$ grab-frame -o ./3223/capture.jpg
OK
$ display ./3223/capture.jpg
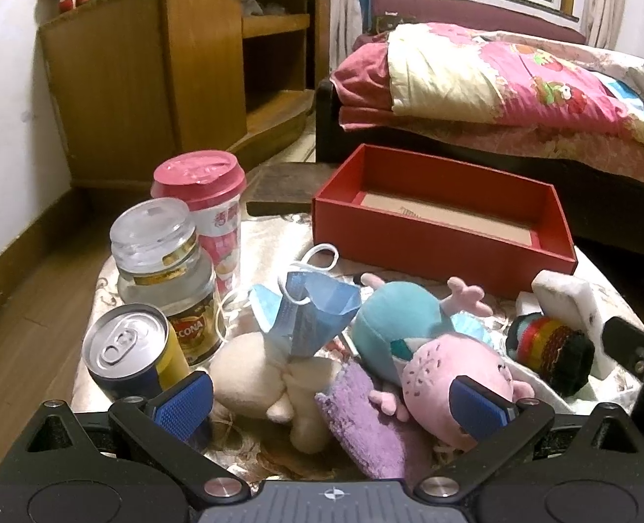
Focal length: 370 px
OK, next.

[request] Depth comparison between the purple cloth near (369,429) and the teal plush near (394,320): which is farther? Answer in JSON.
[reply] {"estimate": "teal plush"}
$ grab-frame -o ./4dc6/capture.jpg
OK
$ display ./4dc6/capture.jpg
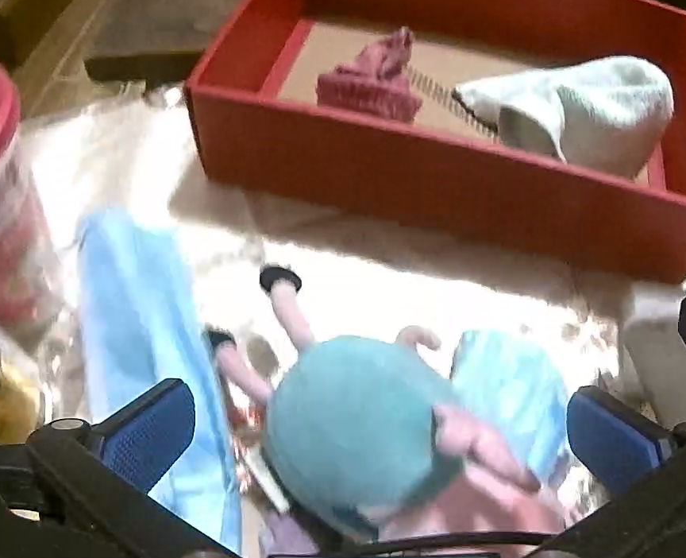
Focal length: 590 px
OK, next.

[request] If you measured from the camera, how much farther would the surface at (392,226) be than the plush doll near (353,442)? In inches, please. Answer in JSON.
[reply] {"estimate_in": 5.1}
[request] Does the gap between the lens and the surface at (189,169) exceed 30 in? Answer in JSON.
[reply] {"estimate": false}
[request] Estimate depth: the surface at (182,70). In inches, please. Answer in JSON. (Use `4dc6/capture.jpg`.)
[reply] {"estimate_in": 16.0}
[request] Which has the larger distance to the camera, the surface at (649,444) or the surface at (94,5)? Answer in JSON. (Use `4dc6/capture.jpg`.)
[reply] {"estimate": "surface at (94,5)"}
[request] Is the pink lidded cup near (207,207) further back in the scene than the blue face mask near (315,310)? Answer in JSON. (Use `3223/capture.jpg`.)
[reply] {"estimate": true}
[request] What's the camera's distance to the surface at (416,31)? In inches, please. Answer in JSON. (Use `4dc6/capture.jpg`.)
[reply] {"estimate_in": 15.7}
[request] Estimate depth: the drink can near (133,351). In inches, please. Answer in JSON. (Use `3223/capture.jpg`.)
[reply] {"estimate_in": 6.6}
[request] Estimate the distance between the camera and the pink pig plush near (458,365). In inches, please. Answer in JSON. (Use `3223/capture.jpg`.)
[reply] {"estimate_in": 7.8}
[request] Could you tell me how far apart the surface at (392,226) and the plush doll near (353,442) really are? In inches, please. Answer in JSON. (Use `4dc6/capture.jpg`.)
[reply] {"estimate_in": 6.1}
